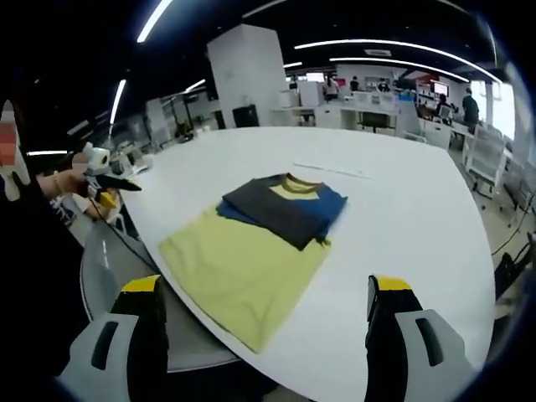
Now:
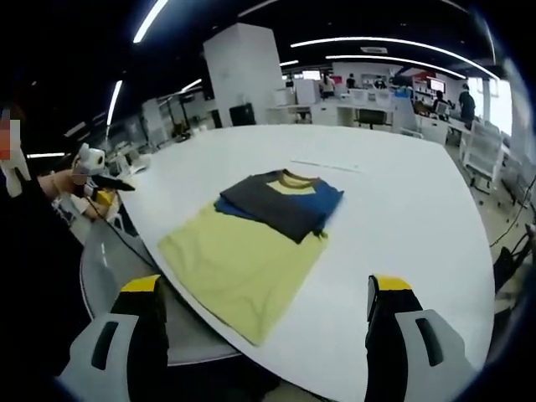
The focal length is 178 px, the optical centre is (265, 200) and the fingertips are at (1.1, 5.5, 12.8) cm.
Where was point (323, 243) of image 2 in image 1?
[326, 250]
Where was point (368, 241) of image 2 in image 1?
[371, 248]
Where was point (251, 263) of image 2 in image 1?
[253, 269]
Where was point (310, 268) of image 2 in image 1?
[312, 275]
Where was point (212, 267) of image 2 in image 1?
[213, 271]
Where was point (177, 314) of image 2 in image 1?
[176, 318]
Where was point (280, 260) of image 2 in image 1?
[282, 266]
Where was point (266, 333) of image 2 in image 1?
[267, 339]
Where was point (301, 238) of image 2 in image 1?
[304, 245]
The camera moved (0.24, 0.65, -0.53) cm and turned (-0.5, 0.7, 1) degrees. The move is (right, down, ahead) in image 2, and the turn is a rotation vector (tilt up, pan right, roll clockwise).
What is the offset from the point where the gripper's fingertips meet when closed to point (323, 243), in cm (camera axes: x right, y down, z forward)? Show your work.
Match in image 1: (326, 250)
Lens distortion: small
Corrected for the turn = (326, 250) rotated by (0.5, -0.7, -1) degrees = (324, 247)
Disparity in y = 247 - 243 = 4 px, too small to triangulate
Estimated depth ≈ 32.7 cm
Right of the camera ≈ 11.3 cm
Down from the camera ≈ 8.3 cm
Offset = (right, down, depth) - fingertips = (11.3, 8.3, 32.7) - (1.1, 5.5, 12.8) = (10.2, 2.8, 19.9) cm
If I closed now, would that point be between the fingertips? no
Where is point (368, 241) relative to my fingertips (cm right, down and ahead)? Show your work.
Match in image 1: (371, 248)
Lens distortion: too large to triangulate
Estimated depth ≈ 30.3 cm
Right of the camera ≈ 20.2 cm
Down from the camera ≈ 8.1 cm
Offset = (right, down, depth) - fingertips = (20.2, 8.1, 30.3) - (1.1, 5.5, 12.8) = (19.1, 2.6, 17.5) cm
If I closed now, would that point be between the fingertips? no
